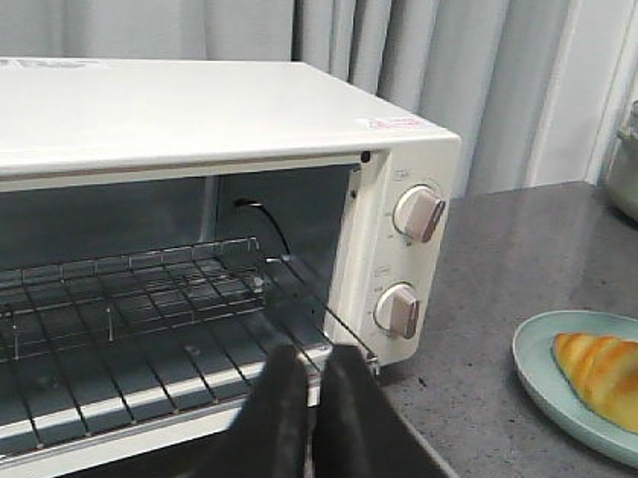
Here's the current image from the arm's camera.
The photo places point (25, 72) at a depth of 48.2 cm.
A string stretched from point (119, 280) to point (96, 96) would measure 17.8 cm.
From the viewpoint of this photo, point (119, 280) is 58.6 cm away.
